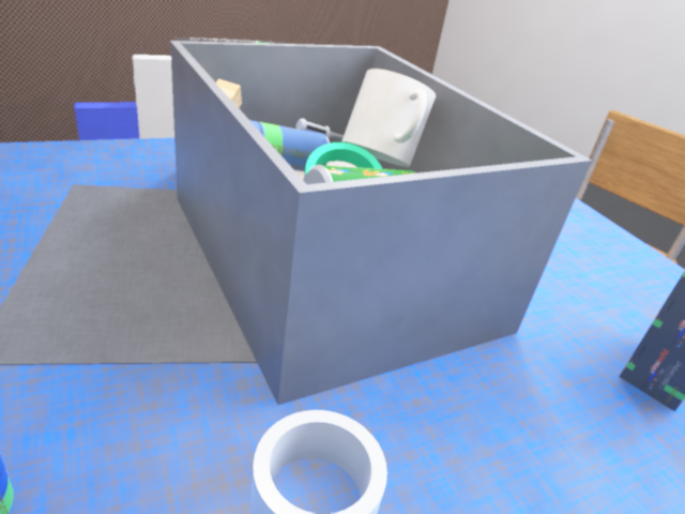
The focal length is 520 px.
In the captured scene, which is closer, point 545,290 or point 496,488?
point 496,488

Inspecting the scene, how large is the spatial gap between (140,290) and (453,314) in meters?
0.343

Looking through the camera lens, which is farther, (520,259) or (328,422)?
(520,259)

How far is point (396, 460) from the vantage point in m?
0.451

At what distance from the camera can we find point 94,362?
19.42 inches

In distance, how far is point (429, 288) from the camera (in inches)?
19.21

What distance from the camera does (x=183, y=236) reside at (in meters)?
0.687

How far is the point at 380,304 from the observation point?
468 mm

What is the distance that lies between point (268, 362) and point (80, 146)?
593 mm

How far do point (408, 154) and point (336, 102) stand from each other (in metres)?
0.207

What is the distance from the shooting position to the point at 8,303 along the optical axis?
54.1 centimetres

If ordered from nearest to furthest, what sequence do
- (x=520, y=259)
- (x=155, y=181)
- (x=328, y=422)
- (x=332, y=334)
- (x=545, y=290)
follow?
(x=328, y=422) < (x=332, y=334) < (x=520, y=259) < (x=545, y=290) < (x=155, y=181)

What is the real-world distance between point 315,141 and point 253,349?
288mm

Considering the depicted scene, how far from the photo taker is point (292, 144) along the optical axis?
25.77 inches

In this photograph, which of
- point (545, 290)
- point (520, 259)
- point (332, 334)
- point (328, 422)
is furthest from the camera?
point (545, 290)

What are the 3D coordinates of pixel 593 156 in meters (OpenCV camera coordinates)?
(0.917, -0.366, 1.913)

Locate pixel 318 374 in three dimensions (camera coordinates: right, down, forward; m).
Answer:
(-0.022, 0.108, 0.483)

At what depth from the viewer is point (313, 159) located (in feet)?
2.020

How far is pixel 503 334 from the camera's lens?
0.602 metres

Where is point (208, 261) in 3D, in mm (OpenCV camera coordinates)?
(-166, 6, 645)

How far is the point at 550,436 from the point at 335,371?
21.4 cm

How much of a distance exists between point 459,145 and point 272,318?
0.332 metres
